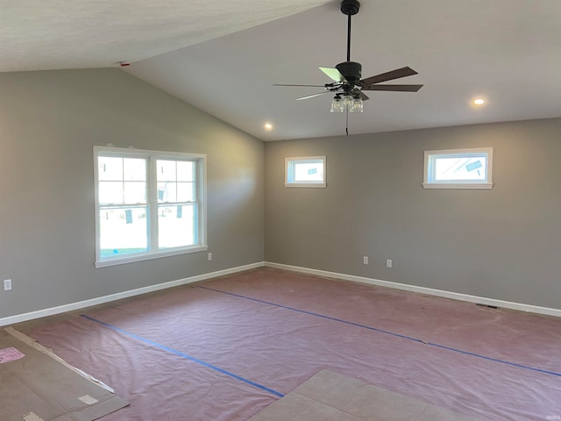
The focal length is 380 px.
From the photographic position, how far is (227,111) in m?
6.04

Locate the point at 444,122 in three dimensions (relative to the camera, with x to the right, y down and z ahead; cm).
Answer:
(227, -122, 522)

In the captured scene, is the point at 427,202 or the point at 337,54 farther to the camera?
the point at 427,202

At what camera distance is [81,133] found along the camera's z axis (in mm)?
4750

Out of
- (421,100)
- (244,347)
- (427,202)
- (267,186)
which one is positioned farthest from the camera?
(267,186)

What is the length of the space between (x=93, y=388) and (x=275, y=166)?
199 inches

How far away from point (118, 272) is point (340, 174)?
3.78 meters

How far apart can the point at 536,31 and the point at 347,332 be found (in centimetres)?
325

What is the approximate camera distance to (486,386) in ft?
9.87

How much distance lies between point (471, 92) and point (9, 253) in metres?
5.46

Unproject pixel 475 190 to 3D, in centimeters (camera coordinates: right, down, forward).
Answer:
(267, -27, 518)

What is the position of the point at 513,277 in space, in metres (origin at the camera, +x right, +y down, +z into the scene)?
(3.04, 0.88, 4.94)

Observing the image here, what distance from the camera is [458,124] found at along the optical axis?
525 centimetres

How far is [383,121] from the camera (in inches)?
216

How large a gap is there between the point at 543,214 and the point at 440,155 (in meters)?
1.51

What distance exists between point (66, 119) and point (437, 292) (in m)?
5.50

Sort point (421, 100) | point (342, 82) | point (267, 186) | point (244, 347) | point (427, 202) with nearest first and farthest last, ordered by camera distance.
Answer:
1. point (342, 82)
2. point (244, 347)
3. point (421, 100)
4. point (427, 202)
5. point (267, 186)

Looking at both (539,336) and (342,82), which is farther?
(539,336)

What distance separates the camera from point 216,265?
6.59m

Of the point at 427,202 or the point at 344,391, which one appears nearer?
the point at 344,391

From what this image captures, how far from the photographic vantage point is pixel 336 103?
2.84 m

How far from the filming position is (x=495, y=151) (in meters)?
5.01

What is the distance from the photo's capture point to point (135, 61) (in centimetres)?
441
